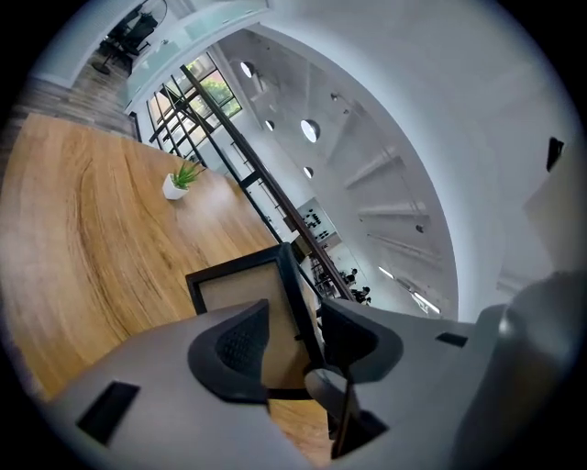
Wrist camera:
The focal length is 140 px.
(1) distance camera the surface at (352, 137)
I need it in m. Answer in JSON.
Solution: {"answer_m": 3.10}
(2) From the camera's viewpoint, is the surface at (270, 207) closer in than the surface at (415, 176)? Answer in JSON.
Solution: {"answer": false}
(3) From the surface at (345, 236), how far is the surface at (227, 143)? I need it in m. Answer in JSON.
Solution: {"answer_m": 6.63}
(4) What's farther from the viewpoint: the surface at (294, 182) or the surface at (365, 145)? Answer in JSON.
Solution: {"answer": "surface at (294, 182)"}
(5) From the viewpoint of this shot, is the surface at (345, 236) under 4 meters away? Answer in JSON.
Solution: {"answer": false}
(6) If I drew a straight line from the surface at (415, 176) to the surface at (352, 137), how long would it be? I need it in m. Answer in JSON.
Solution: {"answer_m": 2.95}
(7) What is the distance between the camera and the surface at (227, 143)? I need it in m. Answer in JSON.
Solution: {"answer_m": 5.00}
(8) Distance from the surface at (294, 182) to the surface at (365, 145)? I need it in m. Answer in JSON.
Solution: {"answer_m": 3.43}
